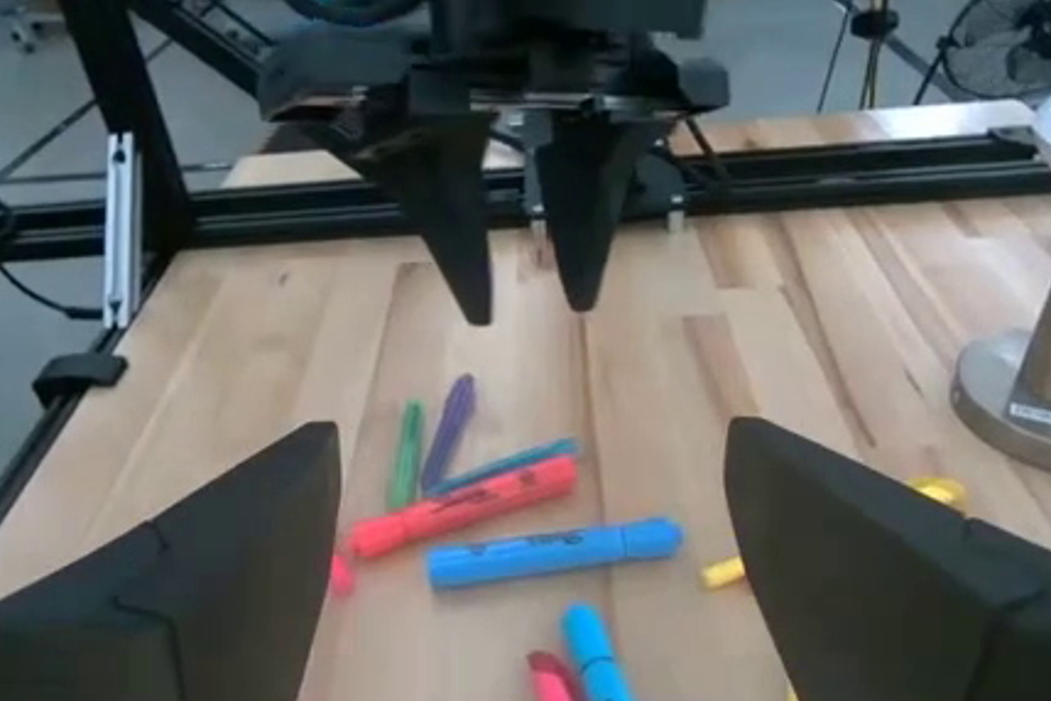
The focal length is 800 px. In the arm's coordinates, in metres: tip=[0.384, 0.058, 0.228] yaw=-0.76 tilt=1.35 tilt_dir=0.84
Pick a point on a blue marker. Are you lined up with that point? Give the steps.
Blue marker: at (537, 555)
Spot straight below the gripper: below the image
Gap right in the image ≈ 0.001 m
Gap up in the image ≈ 0.167 m
Image right, in the arm's axes = (cos(yaw), sin(yaw)) = (cos(-0.76), sin(-0.76)) = (0.725, -0.689)
Image up, in the arm's axes = (-sin(yaw), cos(yaw)) = (0.689, 0.725)
Move = gap right * image right + gap up * image up = 0.001 * (0.725, -0.689) + 0.167 * (0.689, 0.725) = (0.116, 0.120) m
New position = tip + move = (0.384, 0.058) + (0.116, 0.120) = (0.500, 0.178) m
Distance to move = sqrt(0.116^2 + 0.120^2) = 0.167 m
Lined up (within 0.02 m)? 0.167 >= 0.02, so no
